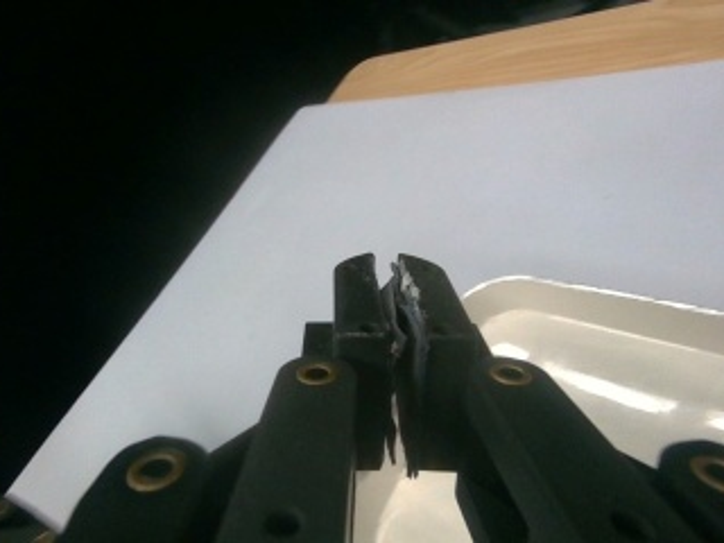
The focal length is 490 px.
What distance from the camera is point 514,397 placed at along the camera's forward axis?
0.068 metres

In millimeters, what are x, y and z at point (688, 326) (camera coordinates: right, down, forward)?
(120, 20, 186)

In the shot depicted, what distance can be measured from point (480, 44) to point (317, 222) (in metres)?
0.222

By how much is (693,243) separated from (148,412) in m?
0.357

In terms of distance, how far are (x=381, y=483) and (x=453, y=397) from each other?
15.5 cm

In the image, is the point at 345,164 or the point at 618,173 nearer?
the point at 618,173

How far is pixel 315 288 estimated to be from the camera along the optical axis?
339 mm

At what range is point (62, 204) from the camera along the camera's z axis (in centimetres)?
79.7

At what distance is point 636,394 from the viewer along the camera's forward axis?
0.192 m

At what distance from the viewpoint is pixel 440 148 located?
1.157 ft

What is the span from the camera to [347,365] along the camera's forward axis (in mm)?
76

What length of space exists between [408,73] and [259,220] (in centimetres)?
20.7

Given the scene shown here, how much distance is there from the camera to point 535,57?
0.382 meters

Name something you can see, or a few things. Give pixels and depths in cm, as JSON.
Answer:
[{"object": "tray", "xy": [652, 365], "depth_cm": 19.5}]

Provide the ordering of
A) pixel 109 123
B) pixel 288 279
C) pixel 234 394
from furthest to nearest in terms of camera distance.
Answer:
1. pixel 109 123
2. pixel 288 279
3. pixel 234 394

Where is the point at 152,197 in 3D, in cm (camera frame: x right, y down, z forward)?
(-38.5, -13.5, 88.3)

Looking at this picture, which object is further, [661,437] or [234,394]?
[234,394]

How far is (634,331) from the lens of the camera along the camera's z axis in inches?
8.02
